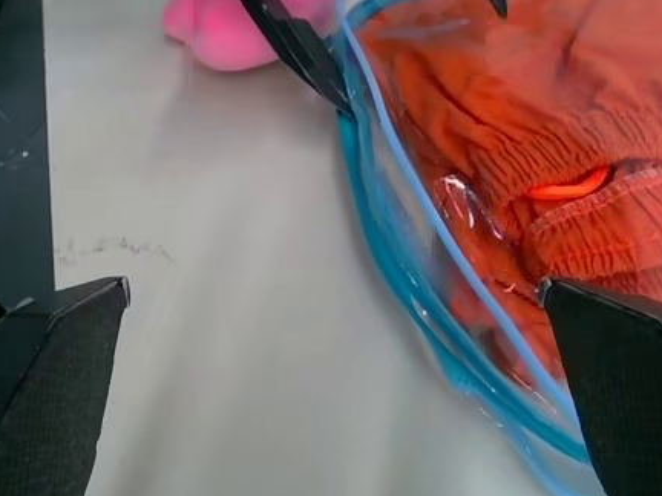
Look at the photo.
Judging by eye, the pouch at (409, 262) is 8.8 inches from the camera.
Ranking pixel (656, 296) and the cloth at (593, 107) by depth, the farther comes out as the cloth at (593, 107).
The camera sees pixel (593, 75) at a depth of 9.5 inches.
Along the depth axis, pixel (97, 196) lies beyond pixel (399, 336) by 2.3 inches.
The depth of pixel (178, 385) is 8.3 inches.
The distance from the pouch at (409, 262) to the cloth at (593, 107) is 3.5 inches.
